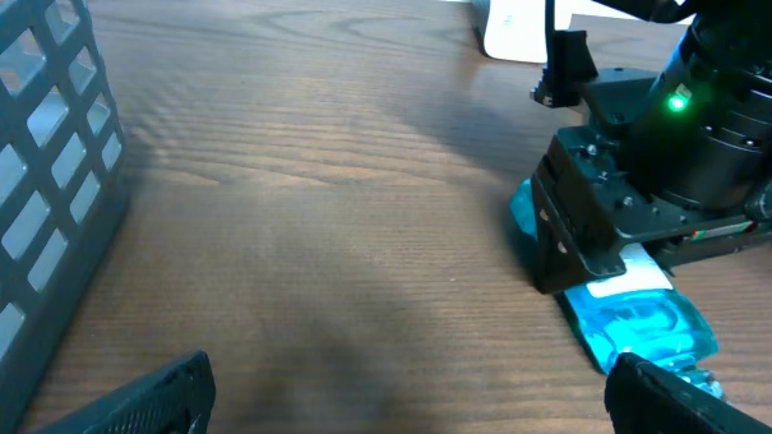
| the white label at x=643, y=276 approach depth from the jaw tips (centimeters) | 10.5 |
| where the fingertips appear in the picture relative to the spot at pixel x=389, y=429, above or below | above |
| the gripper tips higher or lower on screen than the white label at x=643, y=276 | lower |
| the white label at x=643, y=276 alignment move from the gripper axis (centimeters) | right 11.9; down 4.0 |
